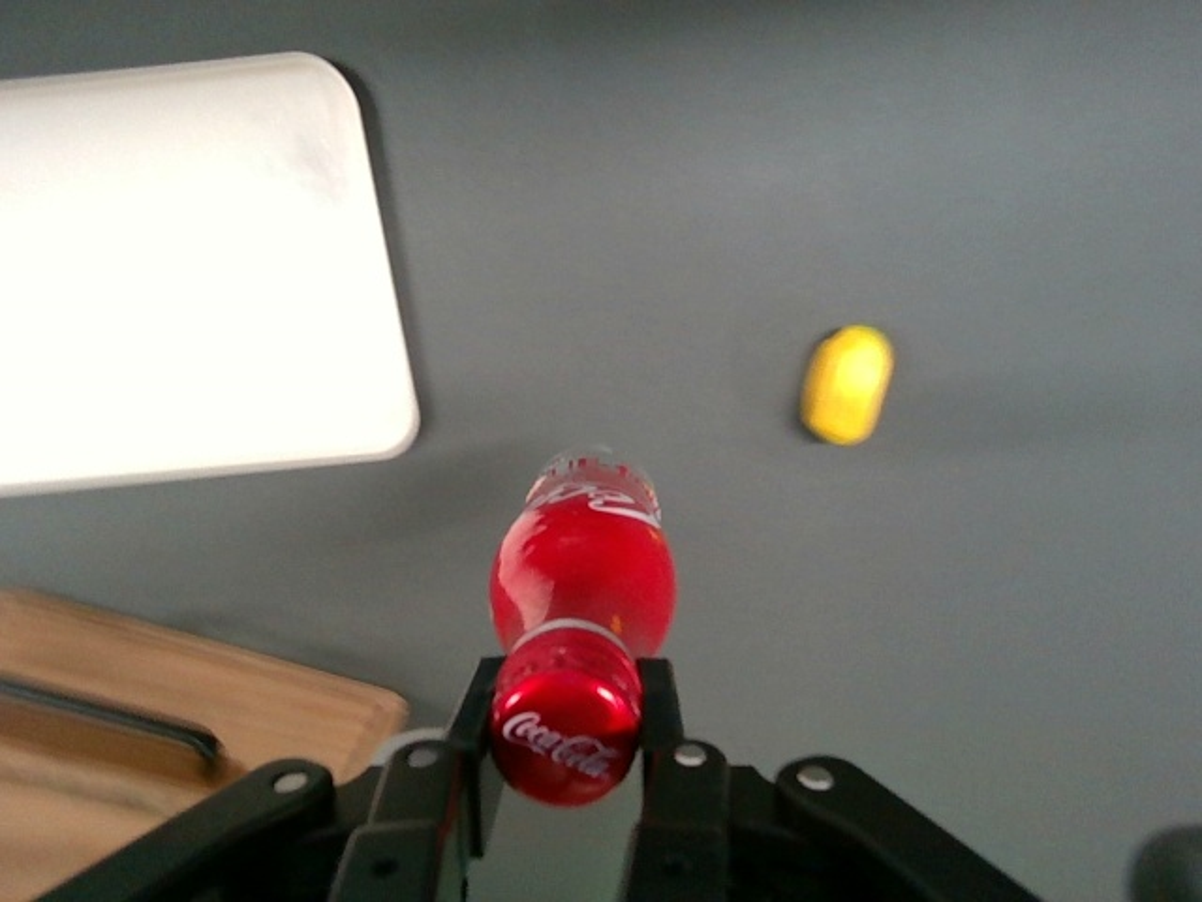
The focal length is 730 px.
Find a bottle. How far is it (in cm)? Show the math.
Pixel: (583, 587)
Edges: (494, 626), (667, 626)
Size in the image = 667 - 494 = 173 px
True size ≈ 4.3 cm
Distance = focal length · true size / size in the image = 730 · 4.3 / 173 = 18.1 cm
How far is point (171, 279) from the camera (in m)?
0.49
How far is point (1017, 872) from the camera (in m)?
0.68
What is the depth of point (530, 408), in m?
0.53
